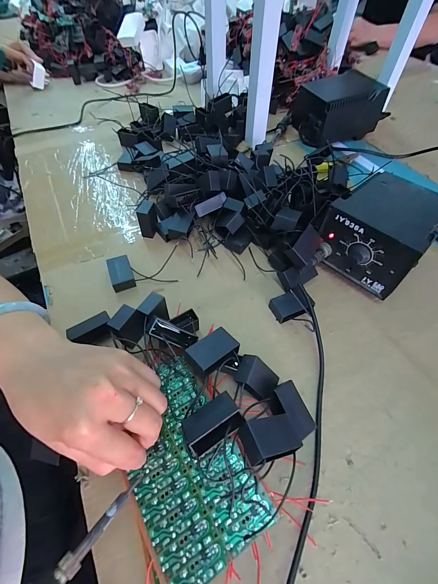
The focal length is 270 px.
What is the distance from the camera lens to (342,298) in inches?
13.84

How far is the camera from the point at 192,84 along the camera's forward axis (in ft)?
2.500

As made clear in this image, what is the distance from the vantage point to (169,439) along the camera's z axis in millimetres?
238

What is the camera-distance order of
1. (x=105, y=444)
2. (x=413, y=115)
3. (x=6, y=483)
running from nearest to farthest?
(x=105, y=444)
(x=6, y=483)
(x=413, y=115)

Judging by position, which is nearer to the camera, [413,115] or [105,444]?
[105,444]

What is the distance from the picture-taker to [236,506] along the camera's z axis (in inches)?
8.23

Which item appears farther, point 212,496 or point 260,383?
point 260,383

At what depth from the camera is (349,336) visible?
0.321 meters

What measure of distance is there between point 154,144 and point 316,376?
1.674ft

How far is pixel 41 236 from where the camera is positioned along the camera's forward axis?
16.35 inches

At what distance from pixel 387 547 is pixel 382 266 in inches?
10.32

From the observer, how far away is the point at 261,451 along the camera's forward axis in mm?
200

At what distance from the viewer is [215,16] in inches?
24.17

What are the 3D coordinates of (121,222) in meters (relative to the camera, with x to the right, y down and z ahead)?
(-0.160, -0.113, 0.437)

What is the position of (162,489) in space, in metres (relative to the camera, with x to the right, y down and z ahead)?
(-0.046, 0.161, 0.217)

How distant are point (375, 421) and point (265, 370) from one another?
12.3cm

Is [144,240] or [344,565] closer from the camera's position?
[344,565]

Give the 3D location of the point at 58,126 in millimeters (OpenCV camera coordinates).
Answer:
(-370, -381, 615)

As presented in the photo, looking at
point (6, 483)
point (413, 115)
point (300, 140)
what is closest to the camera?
point (6, 483)

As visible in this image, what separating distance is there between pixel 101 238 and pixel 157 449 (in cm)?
31.2

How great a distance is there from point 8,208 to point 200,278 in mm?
854

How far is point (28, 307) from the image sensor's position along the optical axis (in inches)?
9.71

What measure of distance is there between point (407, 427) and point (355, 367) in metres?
0.069
